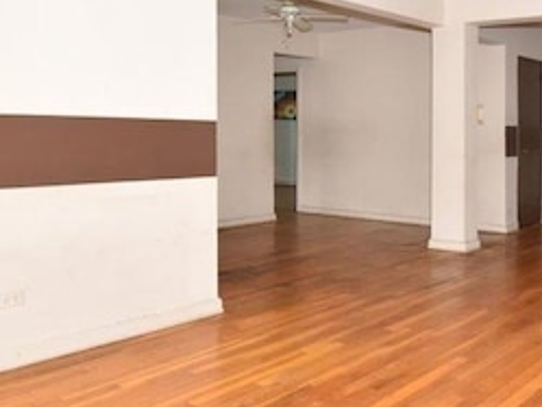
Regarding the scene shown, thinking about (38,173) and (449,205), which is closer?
(38,173)

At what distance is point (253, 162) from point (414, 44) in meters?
2.54

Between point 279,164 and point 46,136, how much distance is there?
11.6 m

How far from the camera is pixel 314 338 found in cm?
411

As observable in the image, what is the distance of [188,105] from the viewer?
4413 millimetres

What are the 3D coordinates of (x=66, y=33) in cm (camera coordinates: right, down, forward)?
(-107, -91, 379)

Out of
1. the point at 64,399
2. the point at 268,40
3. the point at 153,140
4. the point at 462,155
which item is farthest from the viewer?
the point at 268,40

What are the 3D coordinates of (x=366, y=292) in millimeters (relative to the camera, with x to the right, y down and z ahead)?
(730, 657, 5239)

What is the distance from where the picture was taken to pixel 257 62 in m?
8.84

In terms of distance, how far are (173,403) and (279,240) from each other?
453 centimetres

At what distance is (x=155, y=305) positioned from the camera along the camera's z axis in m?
4.32

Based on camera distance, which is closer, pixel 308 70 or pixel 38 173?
pixel 38 173

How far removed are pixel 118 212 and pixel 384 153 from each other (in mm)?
5471

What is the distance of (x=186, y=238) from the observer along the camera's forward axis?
4480mm

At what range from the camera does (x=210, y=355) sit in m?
3.84

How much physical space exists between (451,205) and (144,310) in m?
3.68

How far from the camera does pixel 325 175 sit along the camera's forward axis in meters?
9.70

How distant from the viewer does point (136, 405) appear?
3.20m

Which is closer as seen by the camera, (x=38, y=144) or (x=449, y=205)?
(x=38, y=144)

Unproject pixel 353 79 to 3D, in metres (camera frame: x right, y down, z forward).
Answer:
(1.13, -1.68, 9.25)

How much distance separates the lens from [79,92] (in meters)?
3.88

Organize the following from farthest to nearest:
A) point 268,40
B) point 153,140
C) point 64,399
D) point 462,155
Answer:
1. point 268,40
2. point 462,155
3. point 153,140
4. point 64,399

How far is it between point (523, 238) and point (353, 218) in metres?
2.40
